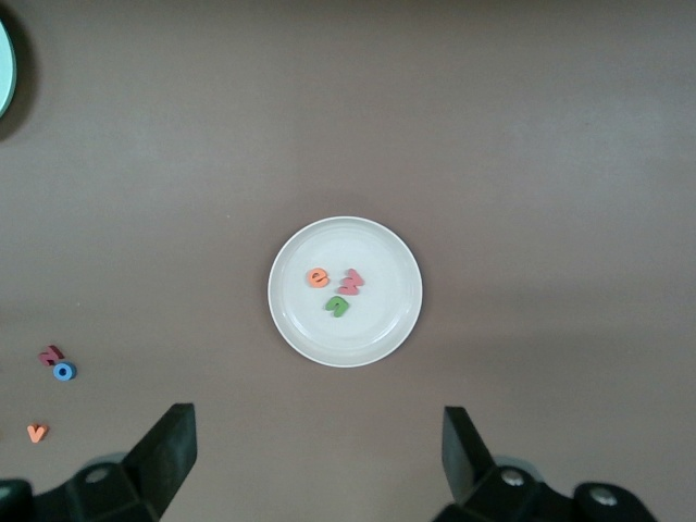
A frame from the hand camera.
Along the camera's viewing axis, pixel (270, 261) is 56 centimetres out.
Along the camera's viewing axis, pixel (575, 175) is 55 centimetres out.
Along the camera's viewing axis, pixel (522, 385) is 58 centimetres out.
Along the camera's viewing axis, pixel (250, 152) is 54 centimetres out.
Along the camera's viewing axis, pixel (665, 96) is 53 centimetres out.
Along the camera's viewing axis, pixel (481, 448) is 12 centimetres out.
